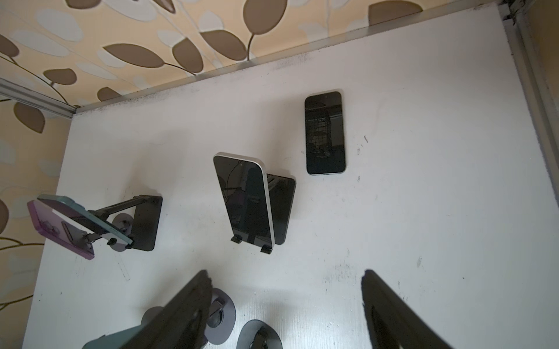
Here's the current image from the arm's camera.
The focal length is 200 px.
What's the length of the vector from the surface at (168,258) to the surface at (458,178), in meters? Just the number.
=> 0.557
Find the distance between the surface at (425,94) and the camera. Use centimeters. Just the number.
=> 33.5
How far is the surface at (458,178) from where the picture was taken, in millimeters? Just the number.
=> 298
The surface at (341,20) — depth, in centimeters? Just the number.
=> 40.3
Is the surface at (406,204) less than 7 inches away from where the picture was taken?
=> no
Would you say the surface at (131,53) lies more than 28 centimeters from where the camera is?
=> yes
